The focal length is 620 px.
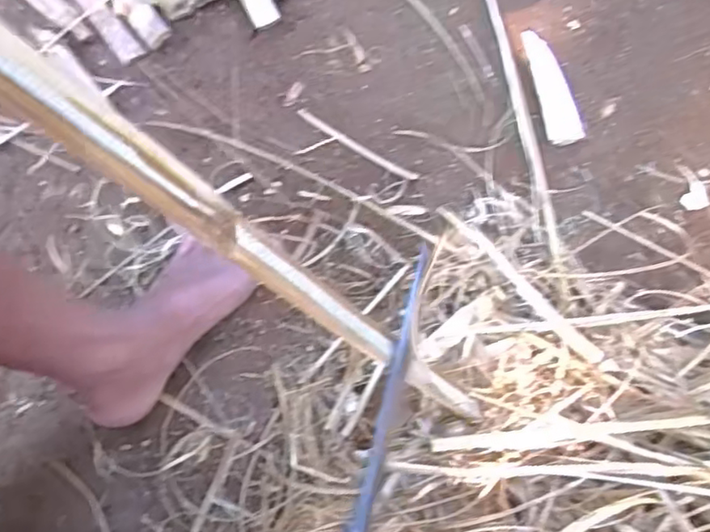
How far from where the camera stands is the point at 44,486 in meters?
0.57

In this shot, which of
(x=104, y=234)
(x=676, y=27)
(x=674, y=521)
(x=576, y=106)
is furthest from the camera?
(x=676, y=27)

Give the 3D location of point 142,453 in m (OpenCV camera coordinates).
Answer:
(-0.201, 0.178, 0.591)

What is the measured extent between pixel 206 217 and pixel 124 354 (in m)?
0.26

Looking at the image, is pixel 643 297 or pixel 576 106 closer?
pixel 643 297

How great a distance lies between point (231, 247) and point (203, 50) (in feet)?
1.84

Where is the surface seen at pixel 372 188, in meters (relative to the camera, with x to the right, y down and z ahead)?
(0.020, -0.090, 0.727)

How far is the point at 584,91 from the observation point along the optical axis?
2.559 feet

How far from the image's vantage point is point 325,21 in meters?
0.82

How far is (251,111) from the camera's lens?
29.99 inches

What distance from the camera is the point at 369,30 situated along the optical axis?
2.656 feet

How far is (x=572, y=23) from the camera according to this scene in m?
0.82

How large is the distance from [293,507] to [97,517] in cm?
17.7

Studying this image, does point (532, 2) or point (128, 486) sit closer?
point (128, 486)

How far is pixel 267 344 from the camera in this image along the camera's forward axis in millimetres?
624

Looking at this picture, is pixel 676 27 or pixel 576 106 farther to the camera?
pixel 676 27

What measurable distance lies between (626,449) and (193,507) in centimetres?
39.2

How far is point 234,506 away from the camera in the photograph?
1.880 ft

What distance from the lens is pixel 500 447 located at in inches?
22.27

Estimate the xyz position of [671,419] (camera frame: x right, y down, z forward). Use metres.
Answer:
(0.290, 0.140, 0.571)

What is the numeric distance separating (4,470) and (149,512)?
0.14 meters

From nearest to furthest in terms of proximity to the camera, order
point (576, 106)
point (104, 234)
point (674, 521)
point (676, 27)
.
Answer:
point (674, 521) → point (104, 234) → point (576, 106) → point (676, 27)

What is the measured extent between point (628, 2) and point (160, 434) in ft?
2.62
